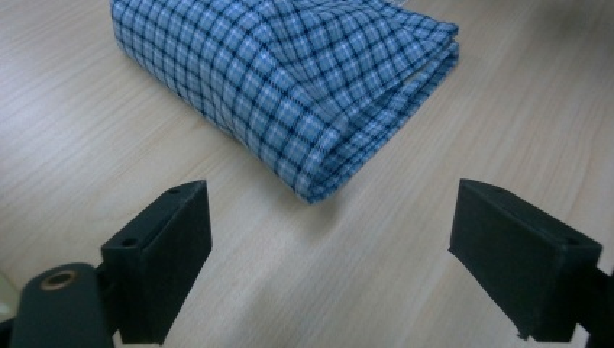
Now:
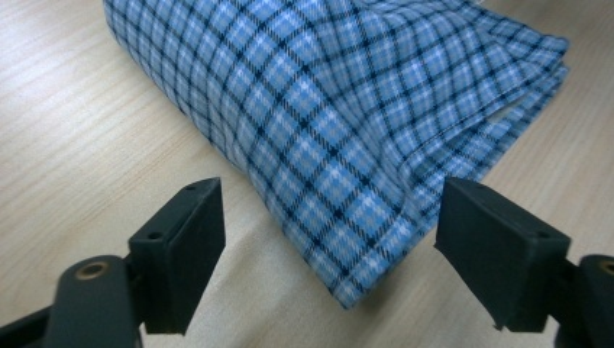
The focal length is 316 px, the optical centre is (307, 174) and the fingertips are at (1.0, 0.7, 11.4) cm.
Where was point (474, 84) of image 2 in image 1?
[389, 57]
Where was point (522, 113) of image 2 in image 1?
[426, 76]
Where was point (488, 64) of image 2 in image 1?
[398, 43]
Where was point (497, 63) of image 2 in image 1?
[404, 41]
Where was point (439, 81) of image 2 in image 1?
[362, 56]
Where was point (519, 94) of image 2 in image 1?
[422, 63]
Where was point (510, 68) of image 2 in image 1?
[414, 45]
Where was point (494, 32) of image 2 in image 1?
[406, 23]
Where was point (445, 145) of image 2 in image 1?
[373, 101]
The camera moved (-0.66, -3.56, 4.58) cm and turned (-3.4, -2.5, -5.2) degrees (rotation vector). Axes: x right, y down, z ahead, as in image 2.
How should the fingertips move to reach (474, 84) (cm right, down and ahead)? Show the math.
Same point in image 1: (389, 57)
Lens distortion: small
Without the rotation = (389, 57) rotated by (3.4, 2.5, 5.2) degrees = (418, 42)
Disparity in x = 418 - 474 = -56 px
Pixels from centre = 418 - 307 = 111 px
Depth = (focal length · move right - pixels from centre · move ahead) / disparity = (316 · (-0.66) - 111 · 4.58) / (-56) = (-208.56 - 508.38) / (-56) = -716.94 / (-56) = 12.8 cm
Right of the camera = (x - centre x) · depth / focal length = (474 - 307) · 12.8 / 316 = 6.8 cm
Down from the camera = (y - centre y) · depth / focal length = (84 - 174) · 12.8 / 316 = -3.6 cm
Offset = (right, down, depth) - fingertips = (6.8, -3.6, 12.8) - (1.0, 0.7, 11.4) = (5.8, -4.3, 1.4) cm
Between the fingers? no
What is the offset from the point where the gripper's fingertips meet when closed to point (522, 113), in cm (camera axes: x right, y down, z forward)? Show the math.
Same point in image 1: (426, 76)
Lens distortion: small
Without the rotation = (426, 76) rotated by (3.4, 2.5, 5.2) degrees = (454, 65)
Disparity in x = 454 - 522 = -68 px
Pixels from centre = 454 - 307 = 147 px
Depth = (focal length · move right - pixels from centre · move ahead) / disparity = (316 · (-0.66) - 147 · 4.58) / (-68) = (-208.56 - 673.26) / (-68) = -881.82 / (-68) = 13.0 cm
Right of the camera ≈ 9.0 cm
Down from the camera ≈ -2.5 cm
Offset = (right, down, depth) - fingertips = (9.0, -2.5, 13.0) - (1.0, 0.7, 11.4) = (8.0, -3.2, 1.6) cm
Between the fingers? no
